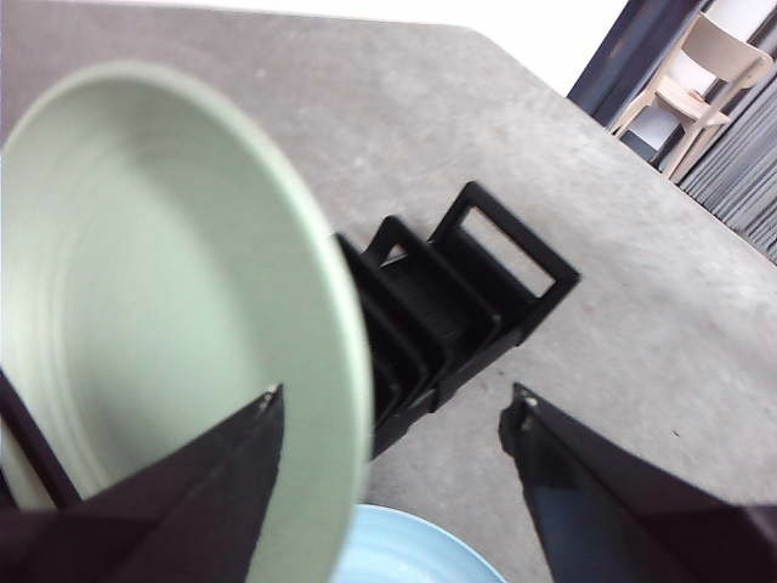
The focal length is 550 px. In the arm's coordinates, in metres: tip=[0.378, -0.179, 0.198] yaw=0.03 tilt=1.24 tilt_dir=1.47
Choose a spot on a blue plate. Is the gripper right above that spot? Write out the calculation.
Blue plate: at (392, 547)
Going straight down, the gripper lands at: (371, 448)
Gap right in the picture ≈ 0.062 m
Gap up in the picture ≈ 0.050 m, ignoring height (the point only appears below the landing spot because of the viewpoint)
Picture right, in the arm's axes = (cos(yaw), sin(yaw)) = (cos(0.03), sin(0.03)) = (1.000, 0.030)
Picture up, in the arm's axes = (-sin(yaw), cos(yaw)) = (-0.030, 1.000)
Move = gap right * picture right + gap up * picture up = 0.062 * (1.000, 0.030) + 0.050 * (-0.030, 1.000) = (0.060, 0.052) m
Goal = tip + move = (0.378, -0.179) + (0.060, 0.052) = (0.438, -0.127) m
Distance to move = sqrt(0.060^2 + 0.052^2) = 0.079 m
Lined up (within 0.02 m)? 0.079 >= 0.02, so no
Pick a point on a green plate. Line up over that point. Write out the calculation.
Green plate: at (176, 282)
Going straight down, the gripper lands at: (371, 448)
Gap right in the picture ≈ -0.069 m
Gap up in the picture ≈ 0.079 m
Picture right, in the arm's axes = (cos(yaw), sin(yaw)) = (cos(0.03), sin(0.03)) = (1.000, 0.030)
Picture up, in the arm's axes = (-sin(yaw), cos(yaw)) = (-0.030, 1.000)
Move = gap right * picture right + gap up * picture up = -0.069 * (1.000, 0.030) + 0.079 * (-0.030, 1.000) = (-0.071, 0.077) m
Goal = tip + move = (0.378, -0.179) + (-0.071, 0.077) = (0.307, -0.102) m
Distance to move = sqrt((-0.071)^2 + 0.077^2) = 0.105 m
Already lined up (within 0.02 m)? 0.105 >= 0.02, so no
